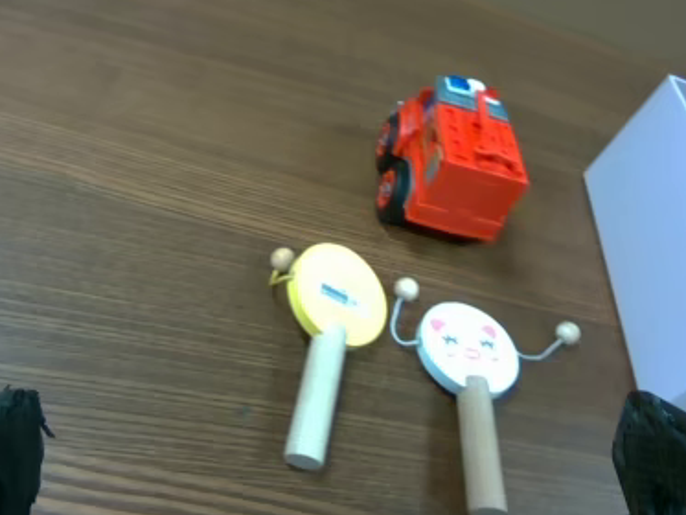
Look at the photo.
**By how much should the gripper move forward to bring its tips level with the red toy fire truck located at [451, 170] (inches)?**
Approx. 7.6 in.

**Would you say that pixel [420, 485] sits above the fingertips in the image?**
No.

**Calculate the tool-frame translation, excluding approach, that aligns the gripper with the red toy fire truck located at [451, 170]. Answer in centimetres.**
Go 5.7 cm right and 3.6 cm down.

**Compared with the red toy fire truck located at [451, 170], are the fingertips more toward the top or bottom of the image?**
The fingertips are nearer the bottom of the image than the red toy fire truck located at [451, 170].

